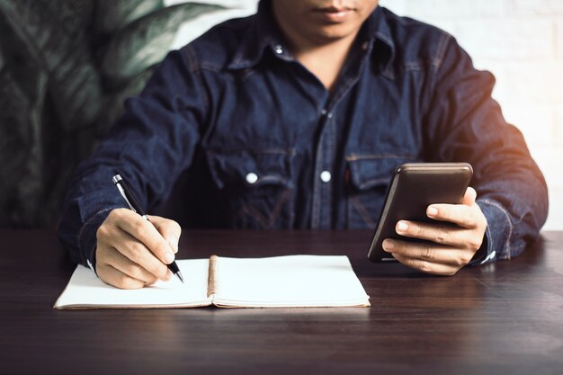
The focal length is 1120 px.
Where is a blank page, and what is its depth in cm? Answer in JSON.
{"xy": [287, 282], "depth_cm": 126.0}
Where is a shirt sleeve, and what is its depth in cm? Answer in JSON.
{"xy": [485, 151], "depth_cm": 169.8}
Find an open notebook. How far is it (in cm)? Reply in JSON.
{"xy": [229, 285], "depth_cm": 124.6}
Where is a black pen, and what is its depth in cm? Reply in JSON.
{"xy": [139, 211], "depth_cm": 131.4}
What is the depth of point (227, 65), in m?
1.791
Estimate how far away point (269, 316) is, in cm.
115.5
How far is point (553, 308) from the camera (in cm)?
118.6
